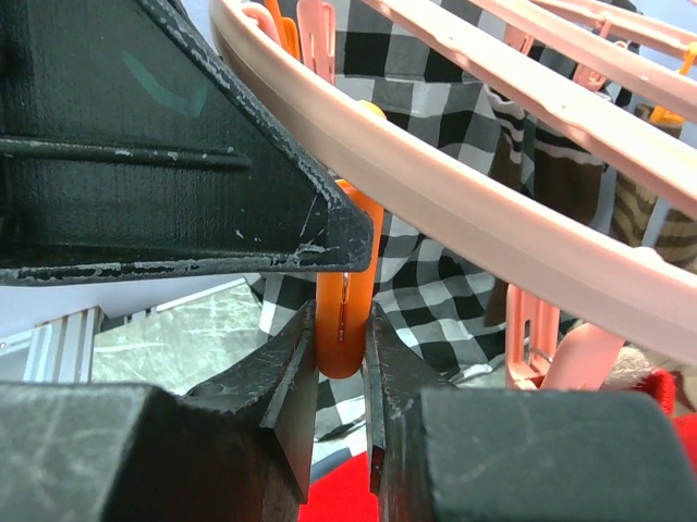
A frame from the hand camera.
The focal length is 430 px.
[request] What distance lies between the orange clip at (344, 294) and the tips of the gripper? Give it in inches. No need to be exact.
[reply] Something like 1 inch.
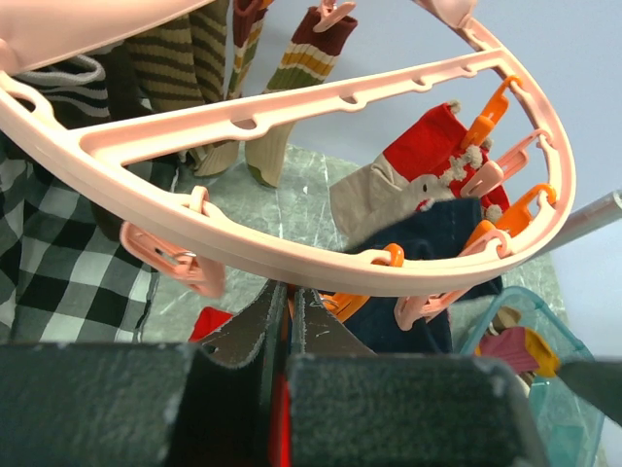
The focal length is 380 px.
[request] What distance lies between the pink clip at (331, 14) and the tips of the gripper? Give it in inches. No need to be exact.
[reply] Something like 12 inches.
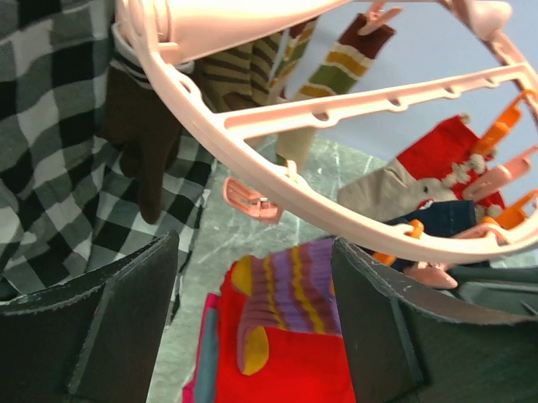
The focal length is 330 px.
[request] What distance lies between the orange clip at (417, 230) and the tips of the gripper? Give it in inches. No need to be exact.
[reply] Something like 3 inches.
